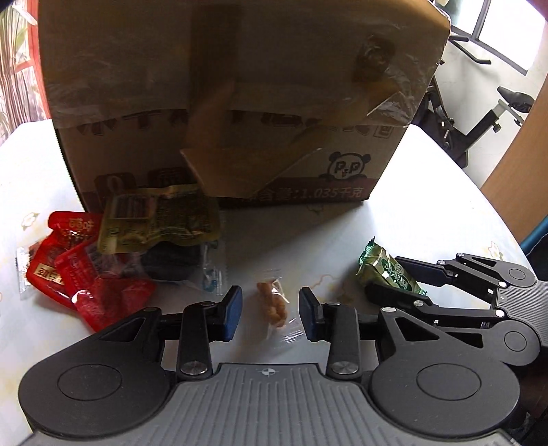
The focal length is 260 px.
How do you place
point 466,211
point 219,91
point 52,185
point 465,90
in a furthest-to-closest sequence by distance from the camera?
point 465,90 → point 466,211 → point 52,185 → point 219,91

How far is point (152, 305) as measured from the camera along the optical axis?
163mm

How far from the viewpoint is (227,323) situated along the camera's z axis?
0.331 feet

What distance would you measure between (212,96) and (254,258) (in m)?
0.125

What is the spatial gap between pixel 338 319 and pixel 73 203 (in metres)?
0.257

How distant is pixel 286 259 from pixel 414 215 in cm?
18.8

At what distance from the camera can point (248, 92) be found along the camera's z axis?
0.467ft

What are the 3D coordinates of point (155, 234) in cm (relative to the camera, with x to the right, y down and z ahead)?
(-7.5, 0.1, 15.8)

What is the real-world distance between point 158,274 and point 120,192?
0.075 metres

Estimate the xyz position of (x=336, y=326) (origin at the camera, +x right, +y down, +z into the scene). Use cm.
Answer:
(2.4, 3.3, 8.4)

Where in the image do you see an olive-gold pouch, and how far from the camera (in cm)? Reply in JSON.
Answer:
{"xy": [158, 216], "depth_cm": 16.6}

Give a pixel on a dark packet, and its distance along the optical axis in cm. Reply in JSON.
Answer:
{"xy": [175, 261], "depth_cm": 16.2}

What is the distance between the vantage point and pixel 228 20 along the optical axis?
0.339 ft

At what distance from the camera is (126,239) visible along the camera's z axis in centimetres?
15.2

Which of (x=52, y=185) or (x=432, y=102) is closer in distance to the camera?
(x=52, y=185)

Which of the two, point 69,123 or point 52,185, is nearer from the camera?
point 69,123

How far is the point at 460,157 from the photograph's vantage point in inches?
43.31

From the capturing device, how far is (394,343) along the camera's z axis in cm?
6.8

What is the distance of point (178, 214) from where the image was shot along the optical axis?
0.169 meters
